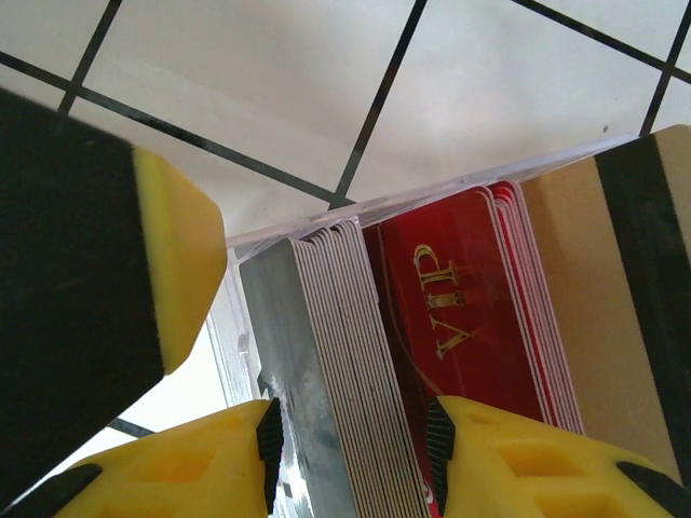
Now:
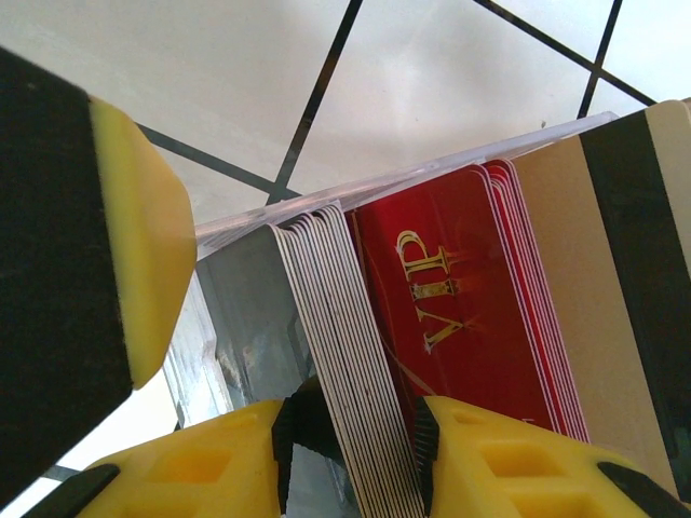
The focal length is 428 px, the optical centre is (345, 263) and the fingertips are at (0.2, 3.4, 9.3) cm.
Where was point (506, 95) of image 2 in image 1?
[566, 102]
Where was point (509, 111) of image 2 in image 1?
[569, 118]
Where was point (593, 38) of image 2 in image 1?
[665, 35]
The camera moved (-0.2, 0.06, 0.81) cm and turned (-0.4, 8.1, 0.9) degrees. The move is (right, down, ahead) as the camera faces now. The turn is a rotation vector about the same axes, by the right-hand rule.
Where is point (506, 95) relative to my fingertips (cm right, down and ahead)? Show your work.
Same point in image 1: (566, 102)
Lens distortion: small, but the point shifts too little to triangulate reliably
Depth by eye ≈ 16.2 cm
Right of the camera = (x - centre x) * depth / focal length = (506 - 345) * 16.2 / 428 = 6.1 cm
Down from the camera = (y - centre y) * depth / focal length = (95 - 263) * 16.2 / 428 = -6.4 cm
From the fingertips = (right, down, depth) - fingertips = (6.1, -6.4, 16.2) - (0.2, 3.4, 9.3) = (5.9, -9.8, 6.9) cm
Would closing now pinch that exact spot? no
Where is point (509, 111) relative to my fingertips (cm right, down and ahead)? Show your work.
Same point in image 1: (569, 118)
Lens distortion: small, but the point shifts too little to triangulate reliably
Depth by eye ≈ 16.2 cm
Right of the camera = (x - centre x) * depth / focal length = (509 - 345) * 16.2 / 428 = 6.2 cm
Down from the camera = (y - centre y) * depth / focal length = (111 - 263) * 16.2 / 428 = -5.8 cm
From the fingertips = (right, down, depth) - fingertips = (6.2, -5.8, 16.2) - (0.2, 3.4, 9.3) = (6.0, -9.2, 6.9) cm
Would closing now pinch that exact spot? no
